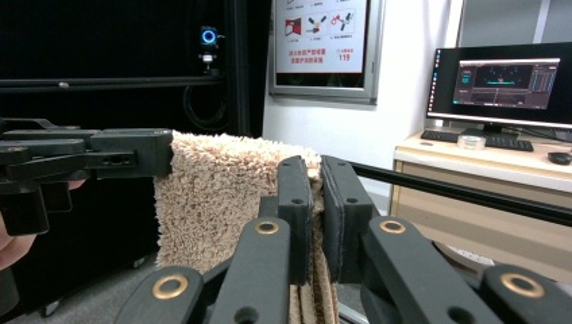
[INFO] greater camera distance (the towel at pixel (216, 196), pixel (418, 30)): pixel (418, 30)
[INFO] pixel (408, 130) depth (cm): 136
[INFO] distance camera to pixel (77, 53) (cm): 101
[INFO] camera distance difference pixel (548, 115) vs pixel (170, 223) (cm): 102
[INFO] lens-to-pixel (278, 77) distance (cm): 156
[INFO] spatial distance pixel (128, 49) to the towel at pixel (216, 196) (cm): 122
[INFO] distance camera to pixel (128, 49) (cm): 113
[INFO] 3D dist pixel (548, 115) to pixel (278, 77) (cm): 121
